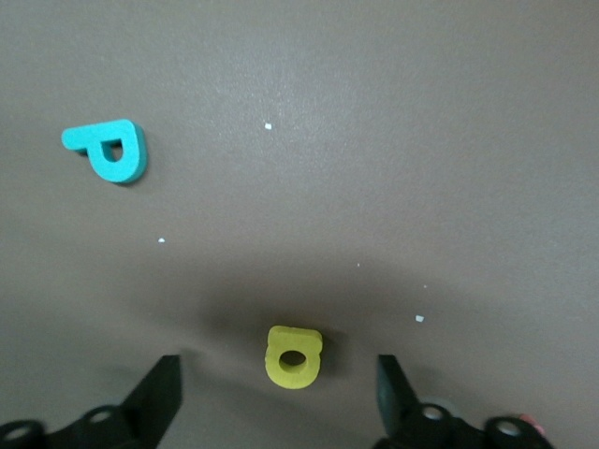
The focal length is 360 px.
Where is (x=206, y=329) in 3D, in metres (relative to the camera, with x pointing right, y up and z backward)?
(-0.044, -0.046, -0.164)

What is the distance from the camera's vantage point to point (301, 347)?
15.7 cm

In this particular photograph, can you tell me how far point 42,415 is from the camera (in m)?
0.167

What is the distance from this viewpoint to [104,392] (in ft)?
0.545

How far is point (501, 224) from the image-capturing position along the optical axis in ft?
0.527

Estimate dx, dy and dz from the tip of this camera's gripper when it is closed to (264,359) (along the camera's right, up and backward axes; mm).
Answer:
(-7, 2, -1)

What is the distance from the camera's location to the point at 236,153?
15.9cm

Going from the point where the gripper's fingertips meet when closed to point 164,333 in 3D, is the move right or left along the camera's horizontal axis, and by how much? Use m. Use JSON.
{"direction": "left", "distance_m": 0.053}

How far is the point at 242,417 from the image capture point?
0.167 m

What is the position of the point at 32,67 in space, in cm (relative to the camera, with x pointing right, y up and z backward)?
(-11.8, 7.0, -15.7)

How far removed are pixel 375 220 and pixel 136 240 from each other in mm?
107

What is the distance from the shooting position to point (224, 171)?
16.0cm

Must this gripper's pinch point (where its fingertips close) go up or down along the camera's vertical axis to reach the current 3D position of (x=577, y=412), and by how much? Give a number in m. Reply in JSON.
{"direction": "down", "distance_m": 0.023}

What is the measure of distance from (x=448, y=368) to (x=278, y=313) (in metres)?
0.082

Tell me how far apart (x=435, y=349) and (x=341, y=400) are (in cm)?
4.9

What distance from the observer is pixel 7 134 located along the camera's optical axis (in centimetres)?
15.9

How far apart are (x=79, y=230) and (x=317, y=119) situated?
0.117m

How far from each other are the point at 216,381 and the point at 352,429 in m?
0.067

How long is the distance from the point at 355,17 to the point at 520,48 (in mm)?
73

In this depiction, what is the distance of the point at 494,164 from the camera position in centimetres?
15.9

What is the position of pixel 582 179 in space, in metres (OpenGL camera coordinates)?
(0.125, 0.022, -0.160)

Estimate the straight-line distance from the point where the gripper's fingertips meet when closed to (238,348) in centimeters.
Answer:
2.0
